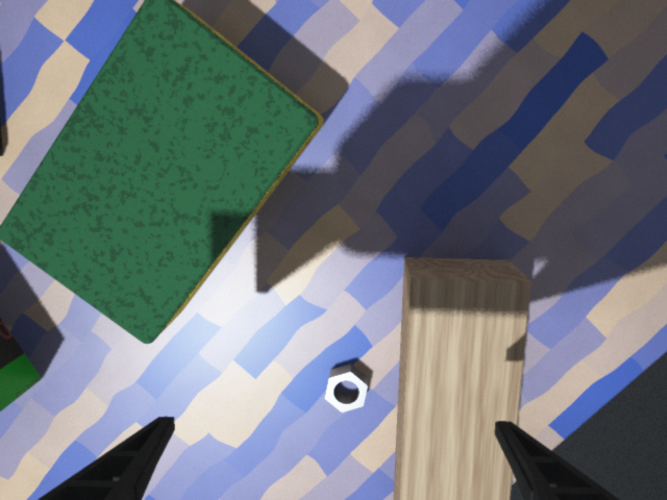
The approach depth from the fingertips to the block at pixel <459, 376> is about 3 cm.
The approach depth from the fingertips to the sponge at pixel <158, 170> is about 3 cm.
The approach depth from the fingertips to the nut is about 6 cm.
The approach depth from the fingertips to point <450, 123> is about 6 cm.
